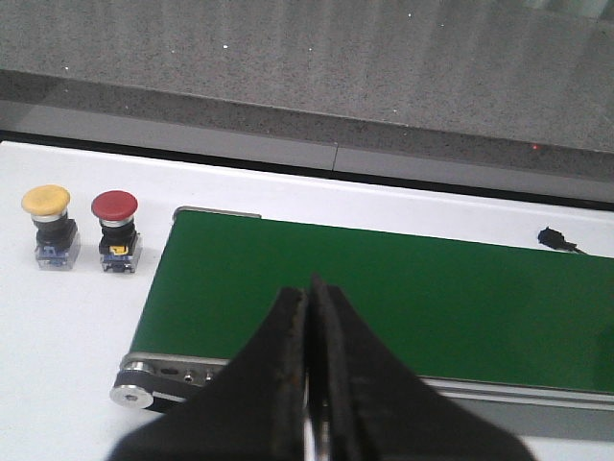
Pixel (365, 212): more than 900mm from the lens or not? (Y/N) N
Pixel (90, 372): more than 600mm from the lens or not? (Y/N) N
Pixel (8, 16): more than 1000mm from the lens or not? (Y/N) N
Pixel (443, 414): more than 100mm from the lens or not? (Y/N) N
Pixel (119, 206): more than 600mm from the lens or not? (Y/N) N
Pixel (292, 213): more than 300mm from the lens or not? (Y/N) Y
